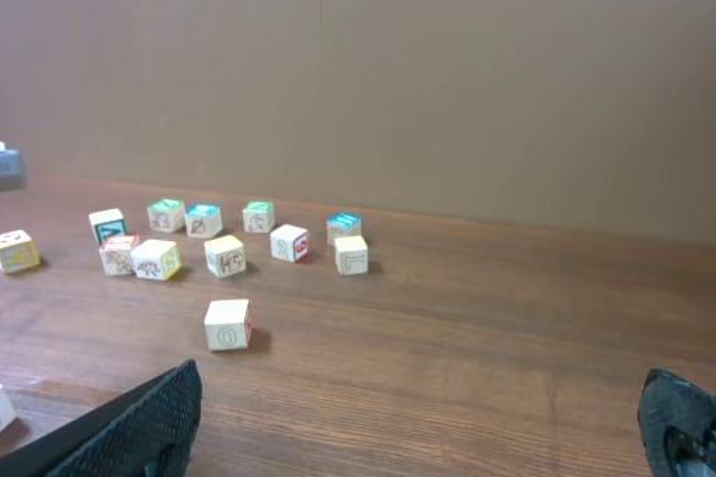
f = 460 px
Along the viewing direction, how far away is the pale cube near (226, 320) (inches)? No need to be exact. The depth is 14 inches.
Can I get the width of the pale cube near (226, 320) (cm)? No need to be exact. I'd say 3 centimetres.
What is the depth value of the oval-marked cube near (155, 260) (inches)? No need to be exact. It's about 18 inches away.
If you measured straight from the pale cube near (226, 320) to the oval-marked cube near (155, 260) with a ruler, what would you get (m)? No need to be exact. Somewhere around 0.14 metres.
